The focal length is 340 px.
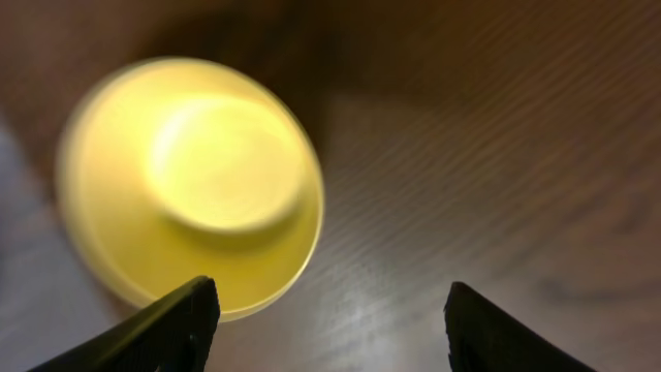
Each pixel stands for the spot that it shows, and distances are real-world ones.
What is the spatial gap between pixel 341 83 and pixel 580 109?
0.402ft

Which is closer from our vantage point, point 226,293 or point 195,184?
point 226,293

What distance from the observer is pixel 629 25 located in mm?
160

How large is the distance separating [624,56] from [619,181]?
6.3 centimetres

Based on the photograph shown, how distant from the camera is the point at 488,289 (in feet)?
0.627

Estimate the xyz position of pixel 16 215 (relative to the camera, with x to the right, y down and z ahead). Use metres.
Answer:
(-0.190, 0.019, 0.202)

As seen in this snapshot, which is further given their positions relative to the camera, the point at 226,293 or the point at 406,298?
the point at 406,298

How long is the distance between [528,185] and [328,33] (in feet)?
0.433

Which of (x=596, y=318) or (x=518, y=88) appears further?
(x=596, y=318)

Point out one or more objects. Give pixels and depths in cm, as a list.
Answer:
- yellow bowls (227, 186): 19.0 cm

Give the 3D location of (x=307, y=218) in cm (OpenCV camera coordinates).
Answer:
(-1.1, 1.8, 18.0)

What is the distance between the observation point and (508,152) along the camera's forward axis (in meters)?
0.175

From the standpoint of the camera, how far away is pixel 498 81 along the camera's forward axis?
169mm

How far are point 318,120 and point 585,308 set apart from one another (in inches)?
7.27

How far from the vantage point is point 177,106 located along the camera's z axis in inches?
6.67

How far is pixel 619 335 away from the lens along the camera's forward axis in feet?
0.625

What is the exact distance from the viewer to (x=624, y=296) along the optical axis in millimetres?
186

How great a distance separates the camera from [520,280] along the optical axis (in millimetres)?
189
